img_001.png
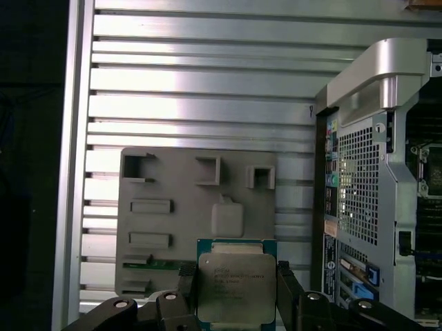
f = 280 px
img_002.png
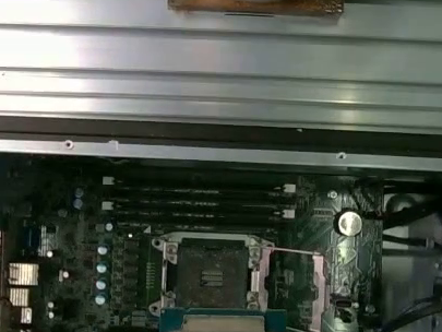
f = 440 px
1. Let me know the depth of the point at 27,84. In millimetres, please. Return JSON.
{"result_mm": 388}
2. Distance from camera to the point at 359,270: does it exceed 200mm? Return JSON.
{"result": true}
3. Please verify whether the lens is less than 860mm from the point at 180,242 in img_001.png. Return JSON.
{"result": true}
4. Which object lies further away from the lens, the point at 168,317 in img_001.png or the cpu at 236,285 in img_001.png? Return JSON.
{"result": "cpu at 236,285 in img_001.png"}
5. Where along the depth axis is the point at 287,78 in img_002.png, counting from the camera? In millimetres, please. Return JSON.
{"result_mm": 403}
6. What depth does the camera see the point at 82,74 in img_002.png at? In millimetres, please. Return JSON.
{"result_mm": 392}
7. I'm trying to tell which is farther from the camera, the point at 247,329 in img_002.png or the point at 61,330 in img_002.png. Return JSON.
{"result": "point at 61,330 in img_002.png"}
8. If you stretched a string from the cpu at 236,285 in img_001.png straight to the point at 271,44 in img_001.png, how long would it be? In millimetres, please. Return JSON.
{"result_mm": 353}
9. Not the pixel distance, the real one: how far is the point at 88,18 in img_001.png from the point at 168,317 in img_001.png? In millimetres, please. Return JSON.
{"result_mm": 444}
